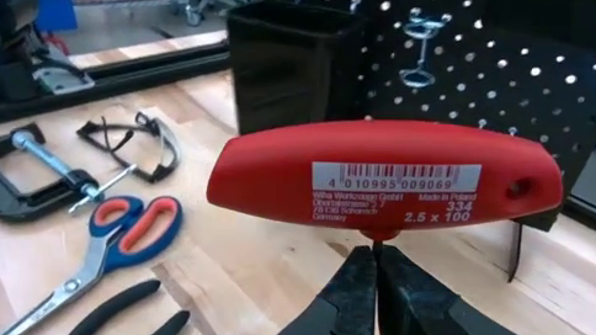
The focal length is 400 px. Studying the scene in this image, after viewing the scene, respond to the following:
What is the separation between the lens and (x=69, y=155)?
465 millimetres

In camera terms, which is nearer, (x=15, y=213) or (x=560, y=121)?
(x=560, y=121)

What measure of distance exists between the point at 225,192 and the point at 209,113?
1.596 ft

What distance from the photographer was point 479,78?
32.3cm

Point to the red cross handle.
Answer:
(374, 240)

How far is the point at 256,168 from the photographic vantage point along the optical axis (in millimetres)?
85

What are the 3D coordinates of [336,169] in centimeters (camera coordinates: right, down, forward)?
(0.8, 0.0, 8.2)

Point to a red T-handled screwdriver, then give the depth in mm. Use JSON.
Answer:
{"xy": [384, 177], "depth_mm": 81}

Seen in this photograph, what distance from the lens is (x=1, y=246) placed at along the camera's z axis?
1.156 ft

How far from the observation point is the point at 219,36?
80.9 cm

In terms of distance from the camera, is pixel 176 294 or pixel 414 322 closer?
pixel 414 322

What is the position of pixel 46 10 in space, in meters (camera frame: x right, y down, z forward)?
(-1.320, -0.824, 2.269)

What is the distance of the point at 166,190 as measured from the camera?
420mm

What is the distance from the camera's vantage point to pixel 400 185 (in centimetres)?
8.1

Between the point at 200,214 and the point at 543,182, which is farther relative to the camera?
the point at 200,214

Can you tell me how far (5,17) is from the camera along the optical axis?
464mm

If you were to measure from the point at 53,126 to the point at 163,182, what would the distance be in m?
0.190

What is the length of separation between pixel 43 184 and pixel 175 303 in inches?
8.36

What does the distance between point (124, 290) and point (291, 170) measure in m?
0.275
